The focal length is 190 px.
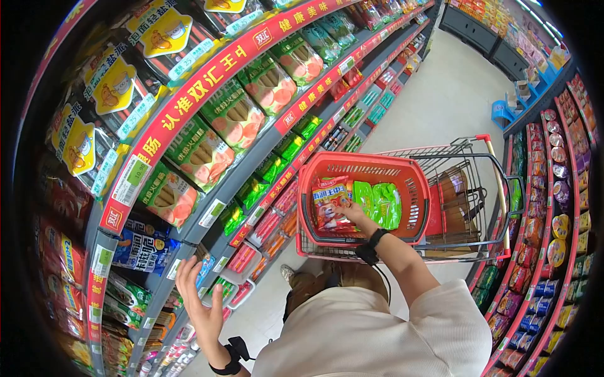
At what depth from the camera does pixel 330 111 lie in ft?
2.379

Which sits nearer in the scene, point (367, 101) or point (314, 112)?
point (314, 112)

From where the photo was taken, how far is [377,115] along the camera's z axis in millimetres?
1253

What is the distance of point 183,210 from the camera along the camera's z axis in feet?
1.269

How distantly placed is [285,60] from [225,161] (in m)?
0.302

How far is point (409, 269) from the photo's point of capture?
335 mm

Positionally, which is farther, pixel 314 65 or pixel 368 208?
pixel 368 208

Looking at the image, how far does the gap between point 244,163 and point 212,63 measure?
26.3cm

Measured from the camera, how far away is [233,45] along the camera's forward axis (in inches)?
8.73

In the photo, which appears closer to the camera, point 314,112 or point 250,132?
point 250,132

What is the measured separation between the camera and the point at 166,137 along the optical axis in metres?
0.221

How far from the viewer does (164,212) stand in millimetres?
350

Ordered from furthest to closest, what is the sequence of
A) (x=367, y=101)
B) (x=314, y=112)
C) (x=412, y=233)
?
(x=367, y=101) > (x=314, y=112) > (x=412, y=233)

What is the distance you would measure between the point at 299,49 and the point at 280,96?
15.6cm

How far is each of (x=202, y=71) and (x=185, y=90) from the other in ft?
0.122

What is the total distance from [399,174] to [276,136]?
534 mm

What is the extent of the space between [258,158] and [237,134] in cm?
8.5

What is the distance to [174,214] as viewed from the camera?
1.227 feet

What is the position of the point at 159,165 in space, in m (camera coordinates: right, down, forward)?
(-0.320, -0.049, 0.324)

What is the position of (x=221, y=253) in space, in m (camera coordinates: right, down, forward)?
(-0.318, 0.236, 0.626)

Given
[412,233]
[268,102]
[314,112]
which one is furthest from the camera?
[314,112]

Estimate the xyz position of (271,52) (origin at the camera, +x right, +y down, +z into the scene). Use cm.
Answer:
(-9.5, -35.1, 40.2)

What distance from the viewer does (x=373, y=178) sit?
78.6cm
